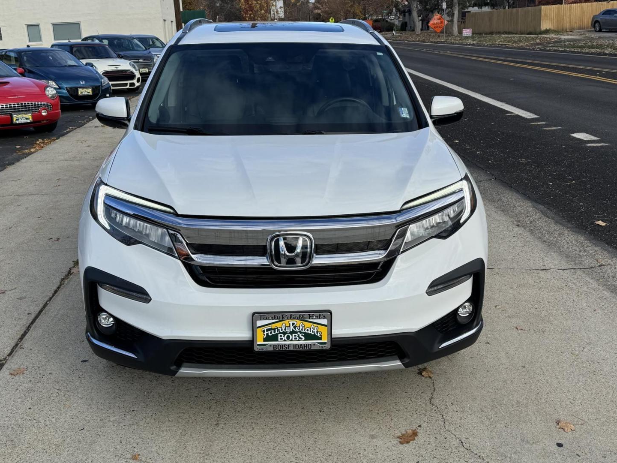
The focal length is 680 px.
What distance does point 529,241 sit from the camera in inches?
228

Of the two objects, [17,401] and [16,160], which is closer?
[17,401]

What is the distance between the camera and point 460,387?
3502mm

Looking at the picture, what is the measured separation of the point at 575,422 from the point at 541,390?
0.29 meters

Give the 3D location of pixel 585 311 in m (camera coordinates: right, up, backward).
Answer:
(1.77, -0.51, -4.37)

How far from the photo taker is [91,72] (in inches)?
683

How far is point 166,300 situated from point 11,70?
12.9 meters

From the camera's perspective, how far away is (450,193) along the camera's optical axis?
3.21 meters

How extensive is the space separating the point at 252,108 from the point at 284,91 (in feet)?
0.84

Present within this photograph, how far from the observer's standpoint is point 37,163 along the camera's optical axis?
10122 mm

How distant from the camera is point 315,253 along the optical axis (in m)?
2.92

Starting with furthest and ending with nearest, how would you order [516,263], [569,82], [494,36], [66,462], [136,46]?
[494,36] → [136,46] → [569,82] → [516,263] → [66,462]

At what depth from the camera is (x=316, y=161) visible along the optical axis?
3.38 meters

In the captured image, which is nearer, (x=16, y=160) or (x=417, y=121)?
(x=417, y=121)

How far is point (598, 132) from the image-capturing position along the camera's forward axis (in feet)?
33.7

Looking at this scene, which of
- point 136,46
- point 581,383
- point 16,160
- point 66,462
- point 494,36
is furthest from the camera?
point 494,36

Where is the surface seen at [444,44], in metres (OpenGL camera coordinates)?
(10.17, 14.00, -51.26)

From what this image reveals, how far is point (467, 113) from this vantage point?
13227 mm

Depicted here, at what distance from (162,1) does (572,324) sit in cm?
4434

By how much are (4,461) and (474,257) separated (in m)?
2.27

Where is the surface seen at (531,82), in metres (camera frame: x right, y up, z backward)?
(5.85, 3.91, -17.92)

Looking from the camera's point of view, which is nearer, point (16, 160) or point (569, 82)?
point (16, 160)

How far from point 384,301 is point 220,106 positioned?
189cm
